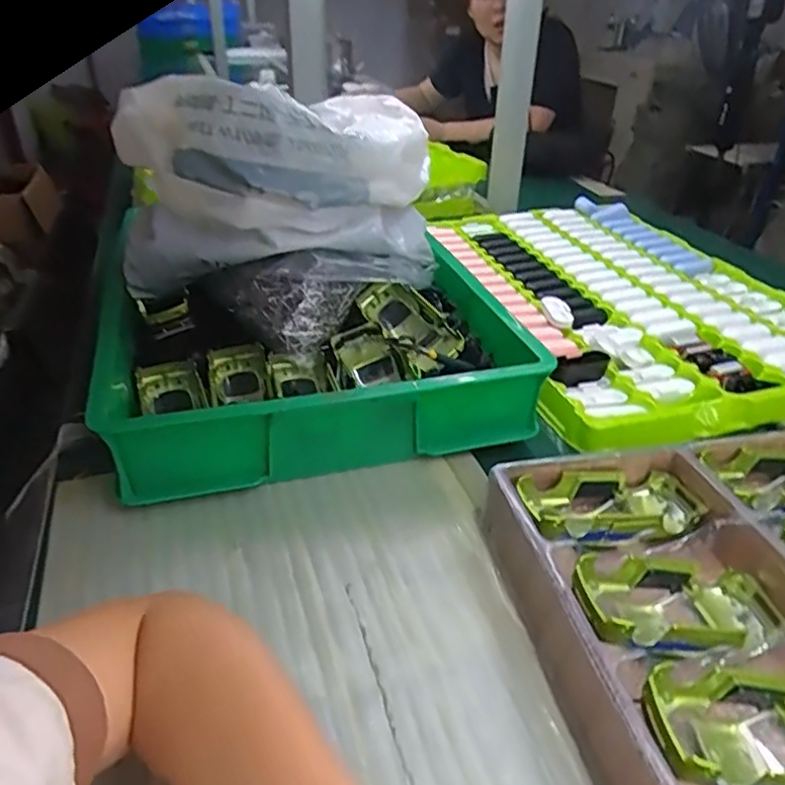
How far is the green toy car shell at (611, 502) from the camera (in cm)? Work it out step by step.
Endpoints: (525, 506), (705, 507)
Real size ≈ 12.9 cm
Size in the image = √((705 − 525)² + (507 − 506)²) = 180 px
Focal length ≈ 630 px
Depth = focal length × real size / size in the image = 630 × 12.9 / 180 = 45.1 cm
